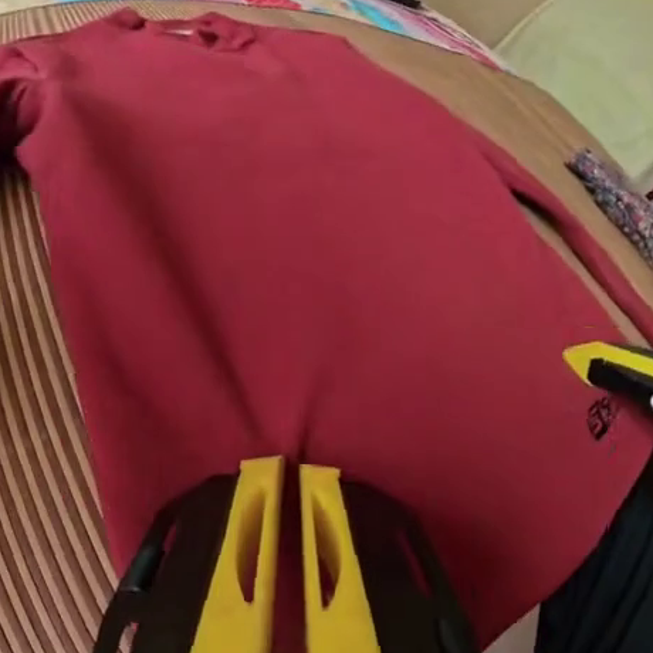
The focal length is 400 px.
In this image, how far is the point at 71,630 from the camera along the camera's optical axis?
105 mm

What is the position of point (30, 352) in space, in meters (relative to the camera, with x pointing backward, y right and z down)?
(-0.170, -0.146, 0.002)

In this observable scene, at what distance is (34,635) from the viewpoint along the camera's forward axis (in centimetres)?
9.8

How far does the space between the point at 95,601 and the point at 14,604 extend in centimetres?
3.7

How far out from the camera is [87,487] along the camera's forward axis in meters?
0.14

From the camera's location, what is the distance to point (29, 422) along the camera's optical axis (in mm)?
150

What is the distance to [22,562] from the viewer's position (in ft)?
0.37

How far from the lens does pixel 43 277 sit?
197 millimetres

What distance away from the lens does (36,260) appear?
0.20 m

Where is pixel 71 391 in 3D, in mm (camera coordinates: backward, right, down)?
(-167, -121, 23)

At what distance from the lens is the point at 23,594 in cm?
10.6

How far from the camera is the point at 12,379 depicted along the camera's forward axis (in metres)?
0.16

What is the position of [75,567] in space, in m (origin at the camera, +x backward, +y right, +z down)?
(-0.122, -0.104, 0.090)
